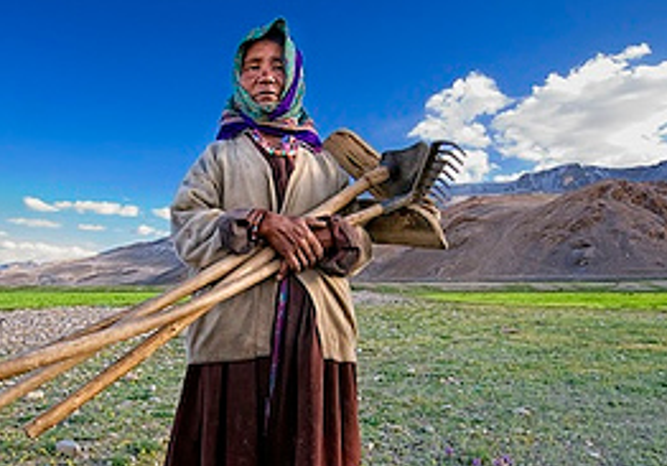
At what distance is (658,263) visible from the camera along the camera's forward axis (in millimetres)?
63458

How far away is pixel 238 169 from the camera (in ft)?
7.75

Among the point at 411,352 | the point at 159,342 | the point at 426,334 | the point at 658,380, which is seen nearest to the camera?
the point at 159,342

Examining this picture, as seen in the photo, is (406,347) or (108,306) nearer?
(406,347)

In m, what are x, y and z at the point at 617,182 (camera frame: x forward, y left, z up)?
(80.35, -35.48, 6.07)

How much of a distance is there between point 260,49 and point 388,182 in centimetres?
76

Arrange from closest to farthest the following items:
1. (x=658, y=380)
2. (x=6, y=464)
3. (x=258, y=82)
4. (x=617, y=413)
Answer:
(x=258, y=82), (x=6, y=464), (x=617, y=413), (x=658, y=380)

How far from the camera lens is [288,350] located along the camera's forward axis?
2269mm

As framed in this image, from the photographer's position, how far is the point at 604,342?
38.7 feet

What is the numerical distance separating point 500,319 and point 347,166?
15335 millimetres

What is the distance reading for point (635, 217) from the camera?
72155 millimetres

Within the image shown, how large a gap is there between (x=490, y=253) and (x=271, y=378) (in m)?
74.5

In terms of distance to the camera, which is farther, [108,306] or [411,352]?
[108,306]

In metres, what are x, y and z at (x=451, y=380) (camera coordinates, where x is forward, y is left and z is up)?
(7.58, -1.48, -1.89)

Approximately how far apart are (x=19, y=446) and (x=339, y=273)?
3607 mm

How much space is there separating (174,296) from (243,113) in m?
0.86

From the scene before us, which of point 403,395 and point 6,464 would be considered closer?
point 6,464

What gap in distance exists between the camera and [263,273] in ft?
7.16

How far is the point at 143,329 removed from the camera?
191 centimetres

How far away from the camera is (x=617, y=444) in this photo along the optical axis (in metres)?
5.17

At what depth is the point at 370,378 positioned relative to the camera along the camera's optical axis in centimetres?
759

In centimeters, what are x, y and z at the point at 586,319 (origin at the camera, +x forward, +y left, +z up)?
(1709, -692, -246)

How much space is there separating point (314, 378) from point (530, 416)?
14.6 ft
